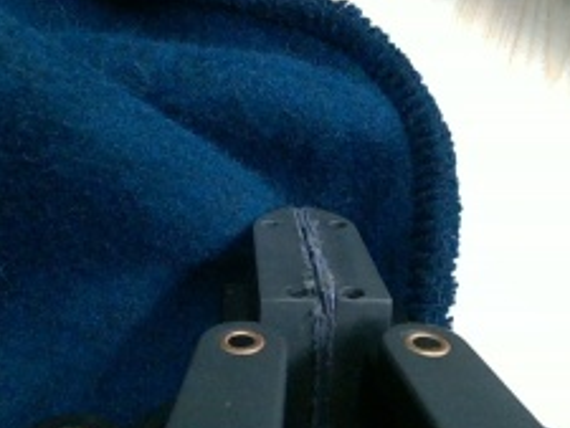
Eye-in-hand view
Input: How far does the surface at [545, 224] lie from the point of view of this shot, in inches?
Output: 6.2 inches
Input: Say the depth of the surface at [24, 3]. (Unit: inches)
Output: 4.1 inches
Input: Which is closest to the camera between the surface at [325, 110] and the surface at [186, 325]?
Output: The surface at [186, 325]
Input: Of the surface at [209, 219] and the surface at [155, 36], which is a longer way from the camera?
Output: The surface at [155, 36]
